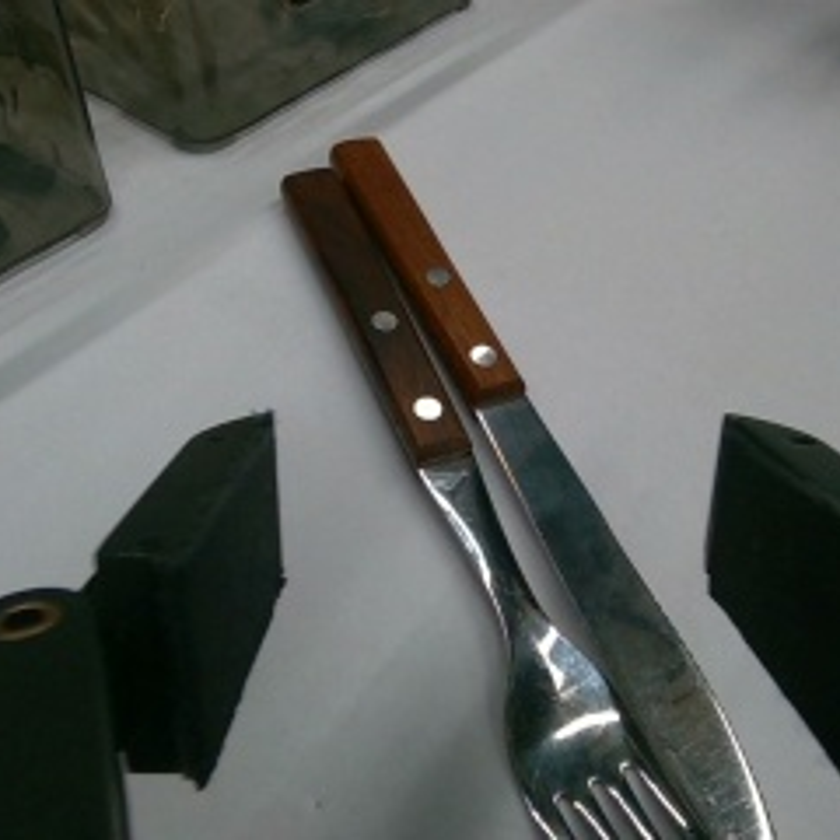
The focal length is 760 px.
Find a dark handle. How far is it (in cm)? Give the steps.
Location: (362, 281)
Edge pixels: (346, 330), (399, 304)
Size in pixels = sqrt((399 - 346)^2 + (330 - 304)^2) = 59 px
Actual size ≈ 1.4 cm
Depth = focal length * actual size / size in pixels = 760 * 1.4 / 59 = 18.0 cm
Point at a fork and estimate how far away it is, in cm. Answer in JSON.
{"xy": [593, 796], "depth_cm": 12.2}
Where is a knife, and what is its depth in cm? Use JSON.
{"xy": [645, 656], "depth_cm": 13.4}
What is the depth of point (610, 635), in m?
0.136
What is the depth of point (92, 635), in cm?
6.3
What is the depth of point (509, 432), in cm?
16.3
